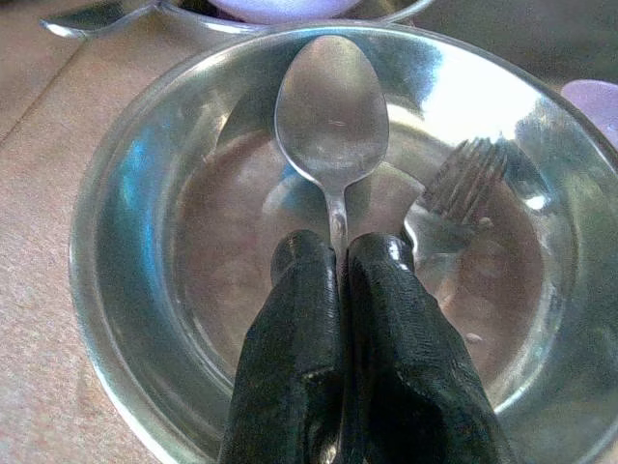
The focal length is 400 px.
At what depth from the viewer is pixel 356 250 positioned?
92mm

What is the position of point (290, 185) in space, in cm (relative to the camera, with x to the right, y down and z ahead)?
(-0.9, -2.0, 15.2)

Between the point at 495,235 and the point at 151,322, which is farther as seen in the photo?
the point at 495,235

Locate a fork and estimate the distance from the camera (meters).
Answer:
[463, 178], 0.152 meters

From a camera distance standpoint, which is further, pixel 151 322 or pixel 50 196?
pixel 50 196

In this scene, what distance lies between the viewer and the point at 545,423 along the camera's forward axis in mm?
105

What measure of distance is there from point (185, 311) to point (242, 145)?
7.1 cm

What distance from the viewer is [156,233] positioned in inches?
5.20

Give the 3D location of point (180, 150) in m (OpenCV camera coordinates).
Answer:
(-0.049, -0.031, 0.142)

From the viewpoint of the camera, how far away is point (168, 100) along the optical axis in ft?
0.439

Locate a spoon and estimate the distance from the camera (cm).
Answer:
[330,116], 13.6 cm

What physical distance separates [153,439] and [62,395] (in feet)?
0.136

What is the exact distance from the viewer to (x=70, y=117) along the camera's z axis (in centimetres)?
17.3

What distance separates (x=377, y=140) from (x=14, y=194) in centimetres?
13.8

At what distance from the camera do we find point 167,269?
0.128 m

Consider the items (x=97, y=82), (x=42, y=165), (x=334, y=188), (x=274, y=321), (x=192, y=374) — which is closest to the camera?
(x=274, y=321)

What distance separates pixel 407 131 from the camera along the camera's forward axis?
16.3 cm

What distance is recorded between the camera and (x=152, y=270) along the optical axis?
12.3 cm

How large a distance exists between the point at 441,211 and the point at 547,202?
4.3 cm
